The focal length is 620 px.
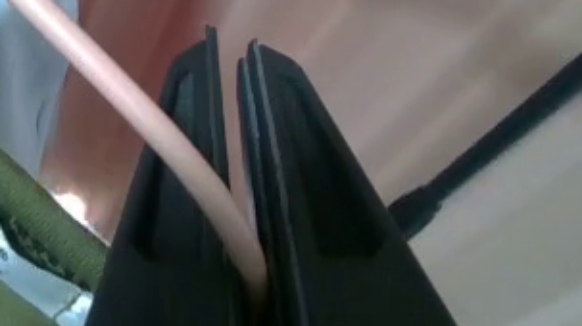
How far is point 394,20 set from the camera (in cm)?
67.1

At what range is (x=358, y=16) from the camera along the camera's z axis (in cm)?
67.7

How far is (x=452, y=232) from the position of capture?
2.897 ft

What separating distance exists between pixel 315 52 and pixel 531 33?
222mm

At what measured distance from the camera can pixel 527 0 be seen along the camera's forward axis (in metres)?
0.619

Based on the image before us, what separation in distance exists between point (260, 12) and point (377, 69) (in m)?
0.148

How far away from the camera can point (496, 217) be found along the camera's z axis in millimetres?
841

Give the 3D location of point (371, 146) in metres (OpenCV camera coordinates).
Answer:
(0.098, -0.022, 0.814)

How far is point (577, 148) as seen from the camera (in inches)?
28.85

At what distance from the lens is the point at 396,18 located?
26.29 inches

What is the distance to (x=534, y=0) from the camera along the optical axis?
2.026ft

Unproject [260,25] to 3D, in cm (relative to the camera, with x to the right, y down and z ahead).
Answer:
(-3.6, -16.0, 72.4)

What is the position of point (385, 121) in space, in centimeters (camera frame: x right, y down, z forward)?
(11.0, -5.1, 77.7)

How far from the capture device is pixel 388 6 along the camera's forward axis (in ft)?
2.164
